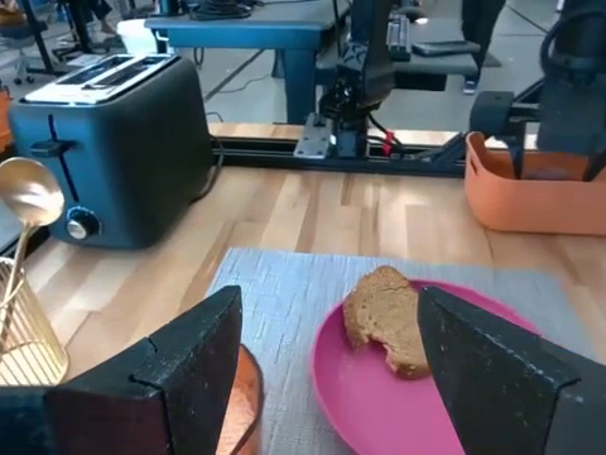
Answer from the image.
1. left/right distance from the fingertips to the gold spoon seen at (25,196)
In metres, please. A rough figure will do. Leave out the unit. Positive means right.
-0.20
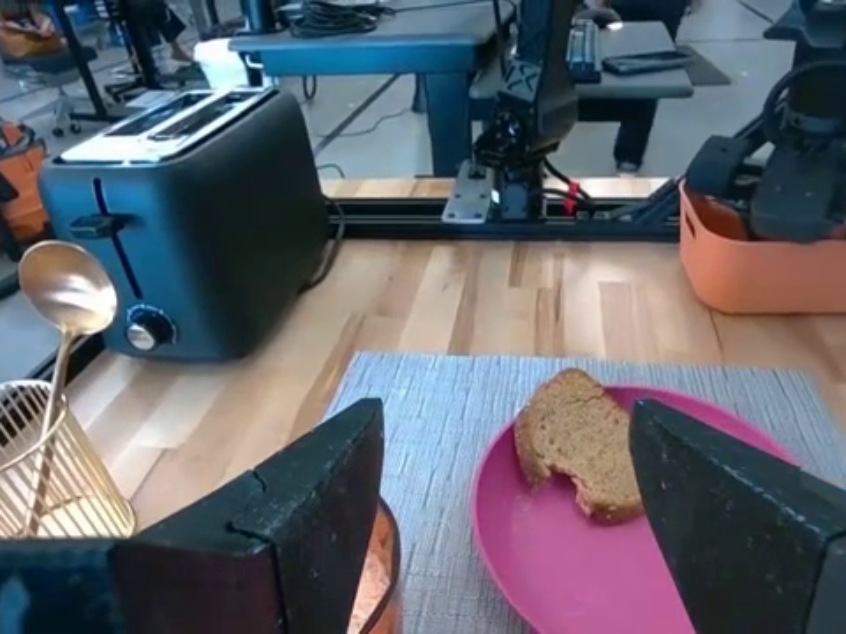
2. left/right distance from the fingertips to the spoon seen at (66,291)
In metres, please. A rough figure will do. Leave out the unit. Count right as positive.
-0.21
